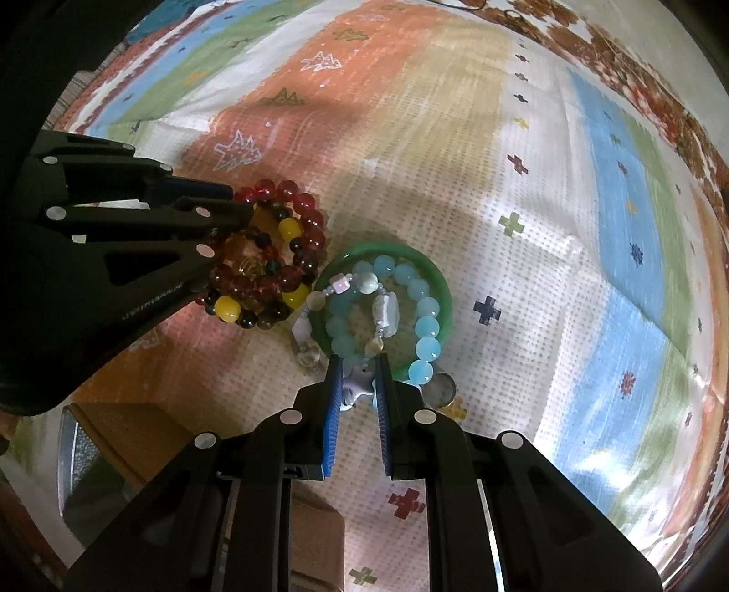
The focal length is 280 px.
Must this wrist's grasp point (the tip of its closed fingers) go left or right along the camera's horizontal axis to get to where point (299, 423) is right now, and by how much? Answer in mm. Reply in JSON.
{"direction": "left", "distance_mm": 20}

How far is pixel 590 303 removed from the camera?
138 mm

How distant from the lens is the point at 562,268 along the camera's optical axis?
144 mm

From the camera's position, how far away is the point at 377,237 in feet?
0.502

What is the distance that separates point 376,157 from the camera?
0.534 feet

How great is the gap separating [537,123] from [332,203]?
0.204 metres

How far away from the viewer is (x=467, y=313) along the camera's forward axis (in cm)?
14.3

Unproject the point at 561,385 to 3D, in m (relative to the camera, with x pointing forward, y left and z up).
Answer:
(0.131, -0.118, -0.052)

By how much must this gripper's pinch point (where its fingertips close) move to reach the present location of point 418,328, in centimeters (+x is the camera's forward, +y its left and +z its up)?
(0.4, -2.5, 2.2)

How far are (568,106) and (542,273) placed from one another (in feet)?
0.788

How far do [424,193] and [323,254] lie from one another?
0.070m

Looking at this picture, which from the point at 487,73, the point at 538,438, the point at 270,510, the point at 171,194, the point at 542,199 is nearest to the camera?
the point at 270,510

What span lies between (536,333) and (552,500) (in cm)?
11.2

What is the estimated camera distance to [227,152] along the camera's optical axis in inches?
6.51

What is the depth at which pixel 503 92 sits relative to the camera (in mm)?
189

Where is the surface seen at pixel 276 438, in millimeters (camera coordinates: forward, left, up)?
(67, 24, -39)

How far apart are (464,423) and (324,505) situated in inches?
3.45

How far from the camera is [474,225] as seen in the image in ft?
0.499

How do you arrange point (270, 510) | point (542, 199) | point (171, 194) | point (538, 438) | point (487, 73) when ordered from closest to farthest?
point (270, 510), point (171, 194), point (538, 438), point (542, 199), point (487, 73)

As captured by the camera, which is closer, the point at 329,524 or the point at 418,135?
the point at 329,524

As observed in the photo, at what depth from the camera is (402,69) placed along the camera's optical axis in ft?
0.626

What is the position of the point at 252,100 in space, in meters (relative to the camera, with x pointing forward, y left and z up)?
(0.179, 0.093, 0.165)

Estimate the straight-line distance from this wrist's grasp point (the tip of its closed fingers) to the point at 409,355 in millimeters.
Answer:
25

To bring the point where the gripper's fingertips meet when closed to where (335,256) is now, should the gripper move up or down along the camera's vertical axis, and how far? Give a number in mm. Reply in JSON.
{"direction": "up", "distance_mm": 59}

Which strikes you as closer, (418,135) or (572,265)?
(572,265)

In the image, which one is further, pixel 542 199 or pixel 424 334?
pixel 542 199

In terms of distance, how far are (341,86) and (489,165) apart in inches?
5.33
